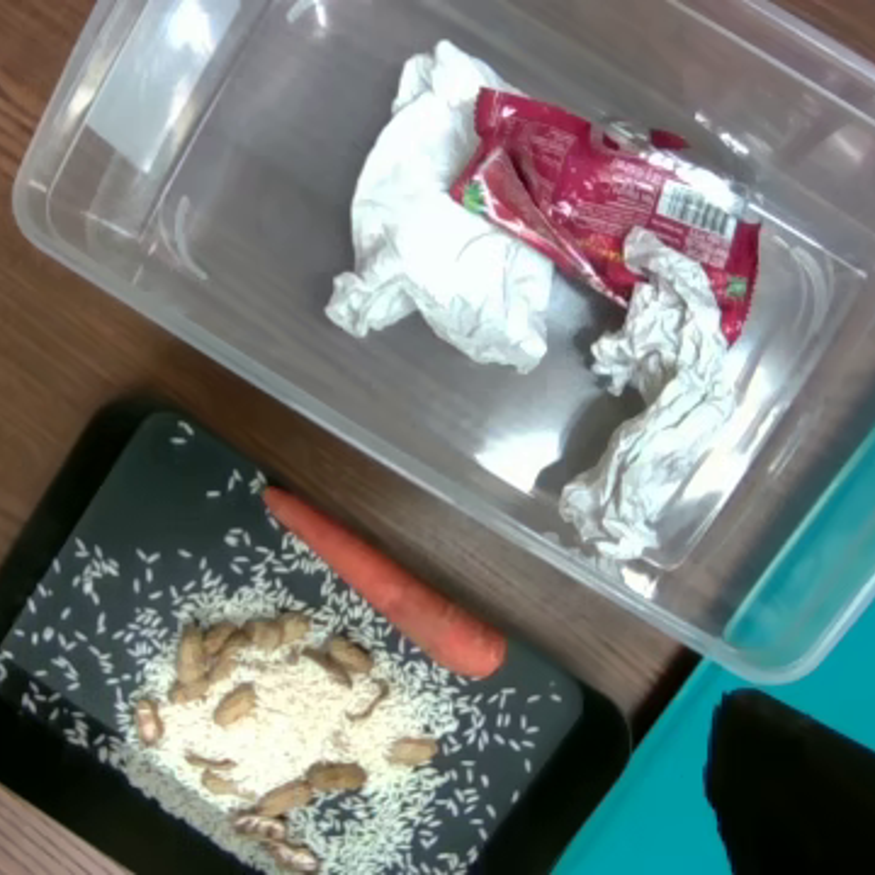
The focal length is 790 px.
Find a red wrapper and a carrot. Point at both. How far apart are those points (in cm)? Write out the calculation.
Red wrapper: pixel (567, 183), depth ≈ 30.9 cm
Carrot: pixel (465, 645), depth ≈ 34.4 cm
Gap across the image ≈ 19.3 cm
Depth gap = 34.4 - 30.9 = 3.5 cm
Distance = √(gap across the image² + depth gap²) = √(19.3² + 3.5²) = 19.6 cm
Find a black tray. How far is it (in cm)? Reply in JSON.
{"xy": [147, 460], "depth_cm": 37.3}
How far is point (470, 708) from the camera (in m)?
0.370
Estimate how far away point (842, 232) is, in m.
0.338
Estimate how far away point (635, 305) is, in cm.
30.8
